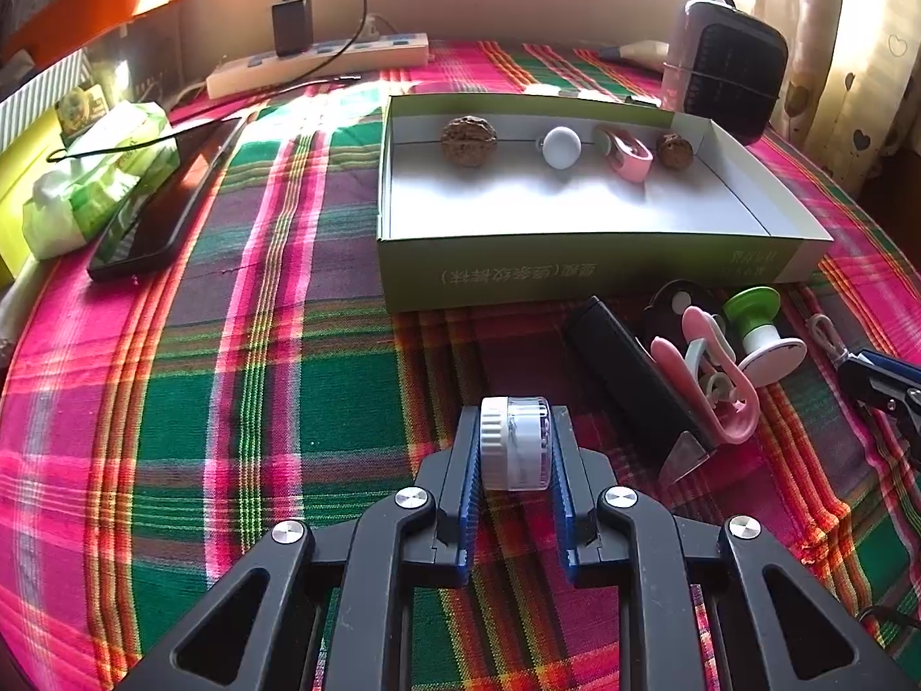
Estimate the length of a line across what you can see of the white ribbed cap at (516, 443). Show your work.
Physical size ≈ 2.6 cm
Edges: (516, 397), (516, 492)
Size in the image = 492 - 397 = 95 px
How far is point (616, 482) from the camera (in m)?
0.08
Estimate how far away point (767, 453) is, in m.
0.13
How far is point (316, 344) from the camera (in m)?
0.14
